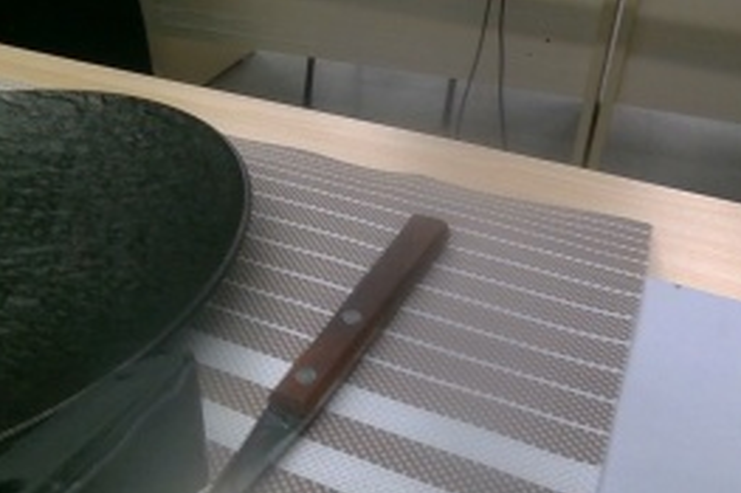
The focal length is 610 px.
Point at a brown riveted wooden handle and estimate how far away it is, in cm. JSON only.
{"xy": [325, 364], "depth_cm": 18.1}
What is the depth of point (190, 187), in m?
0.225
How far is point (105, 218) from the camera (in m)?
0.224
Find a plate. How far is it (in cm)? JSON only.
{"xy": [43, 207], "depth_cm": 23.2}
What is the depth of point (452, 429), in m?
0.174
